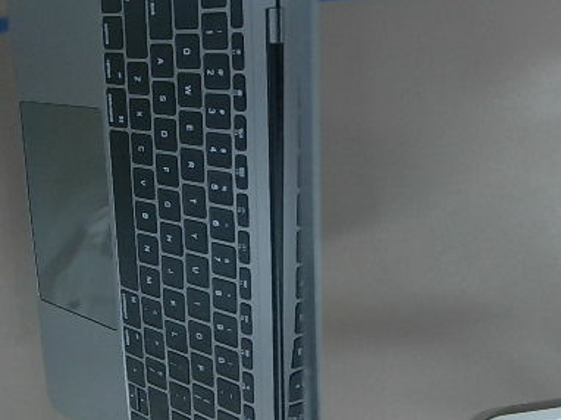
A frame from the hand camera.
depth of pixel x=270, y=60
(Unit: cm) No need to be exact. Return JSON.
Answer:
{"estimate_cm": 30}
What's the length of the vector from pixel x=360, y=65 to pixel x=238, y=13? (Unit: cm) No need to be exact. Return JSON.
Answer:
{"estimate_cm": 15}
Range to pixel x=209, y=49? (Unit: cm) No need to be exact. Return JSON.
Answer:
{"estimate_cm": 32}
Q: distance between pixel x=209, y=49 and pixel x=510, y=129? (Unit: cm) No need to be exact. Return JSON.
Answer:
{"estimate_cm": 23}
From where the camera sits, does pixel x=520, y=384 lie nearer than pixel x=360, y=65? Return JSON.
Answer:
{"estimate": false}
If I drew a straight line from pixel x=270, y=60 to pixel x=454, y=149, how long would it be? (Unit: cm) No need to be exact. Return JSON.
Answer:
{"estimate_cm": 20}
